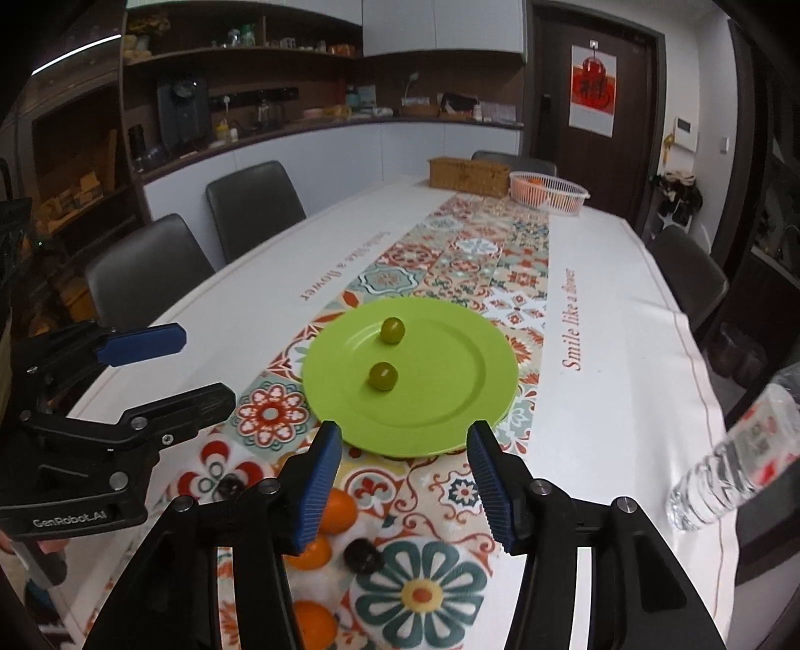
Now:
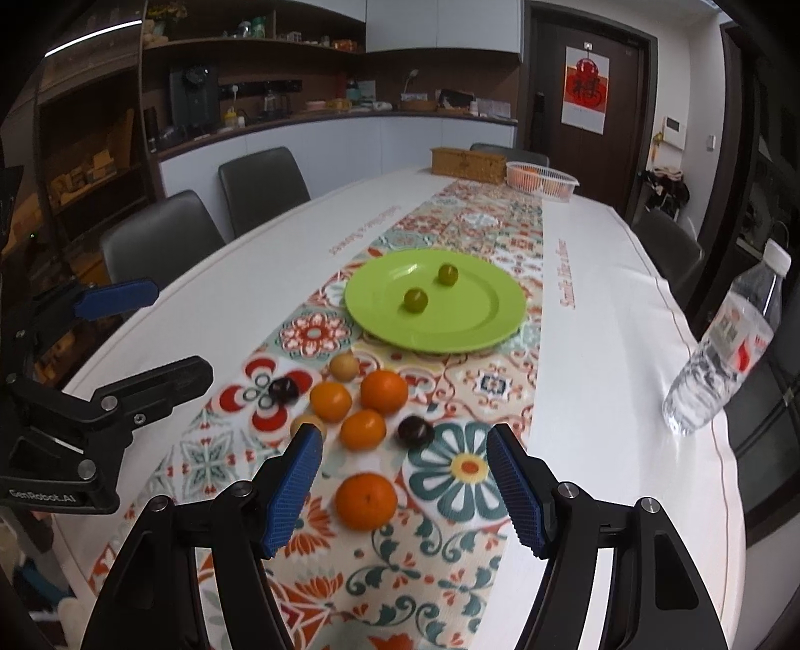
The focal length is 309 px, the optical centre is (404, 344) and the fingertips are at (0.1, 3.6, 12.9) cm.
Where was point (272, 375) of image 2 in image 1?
[225, 465]
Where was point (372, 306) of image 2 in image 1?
[331, 384]
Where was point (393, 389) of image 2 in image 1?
[339, 510]
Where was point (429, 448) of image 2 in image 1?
[380, 571]
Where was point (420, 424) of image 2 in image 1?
[367, 552]
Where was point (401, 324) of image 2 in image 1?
[363, 409]
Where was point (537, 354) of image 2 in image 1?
[525, 445]
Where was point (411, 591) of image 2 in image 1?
out of view
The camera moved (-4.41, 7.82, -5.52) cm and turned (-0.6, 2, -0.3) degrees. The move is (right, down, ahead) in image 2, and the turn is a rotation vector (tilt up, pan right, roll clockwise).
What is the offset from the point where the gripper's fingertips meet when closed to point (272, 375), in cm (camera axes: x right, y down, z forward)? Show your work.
In image 1: (225, 465)
Lens distortion: too large to triangulate
Estimated depth ≈ 28.7 cm
Right of the camera ≈ -13.2 cm
Down from the camera ≈ 3.1 cm
Offset = (right, down, depth) - fingertips = (-13.2, 3.1, 28.7) - (0.1, 3.6, 12.9) = (-13.3, -0.5, 15.8) cm
Would closing now pinch that exact spot? no
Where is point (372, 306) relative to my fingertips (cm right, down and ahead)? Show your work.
In image 1: (331, 384)
Lens distortion: small
Corrected for the turn = (331, 384) rotated by (0.6, -2, 0.3) degrees = (319, 381)
Parallax in y = 381 - 306 = 75 px
Pixels from centre = 381 - 344 = 37 px
Depth = (focal length · move down - pixels from centre · move ahead) / parallax = (309 · 7.82 - 37 · (-5.52)) / 75 = (2416.38 - (-204.24)) / 75 = 2620.62 / 75 = 34.9 cm
Right of the camera = (x - centre x) · depth / focal length = (372 - 404) · 34.9 / 309 = -3.6 cm
Down from the camera = (y - centre y) · depth / focal length = (306 - 344) · 34.9 / 309 = -4.3 cm
Offset = (right, down, depth) - fingertips = (-3.6, -4.3, 34.9) - (0.1, 3.6, 12.9) = (-3.7, -7.9, 22.0) cm
Would closing now pinch that exact spot? no
